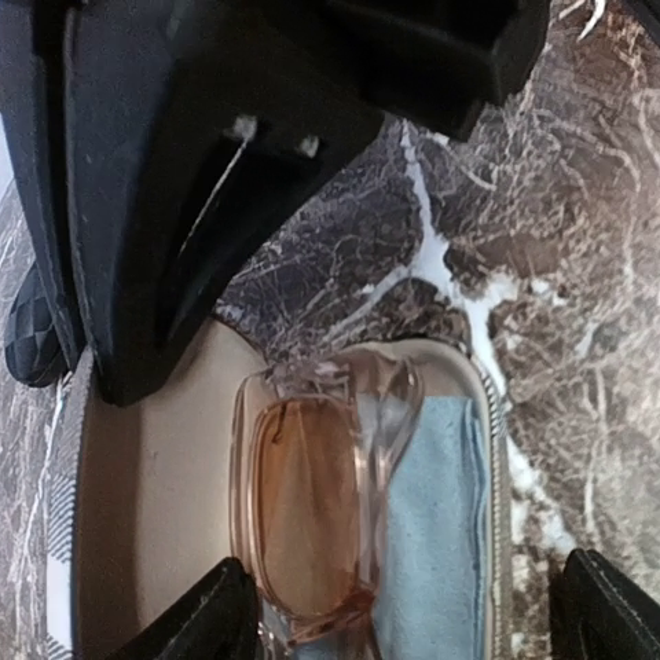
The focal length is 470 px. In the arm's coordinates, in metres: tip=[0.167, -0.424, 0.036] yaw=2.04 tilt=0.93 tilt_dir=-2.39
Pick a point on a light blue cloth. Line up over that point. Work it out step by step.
Light blue cloth: pixel (432, 597)
Where the gripper would land: (425, 580)
Offset right in the image ≈ 0.001 m
Offset up in the image ≈ -0.005 m
Image right, in the arm's axes = (cos(yaw), sin(yaw)) = (cos(2.04), sin(2.04)) = (-0.452, 0.892)
Image up, in the arm's axes = (-sin(yaw), cos(yaw)) = (-0.892, -0.452)
Move = offset right × image right + offset up × image up = 0.001 × (-0.452, 0.892) + (-0.005) × (-0.892, -0.452) = (0.004, 0.003) m
Target = tip + move = (0.167, -0.424) + (0.004, 0.003) = (0.171, -0.421) m
Length of the move = √(0.004² + 0.003²) = 0.005 m
Lined up before the move (within 0.02 m)? 0.005 < 0.02, so yes
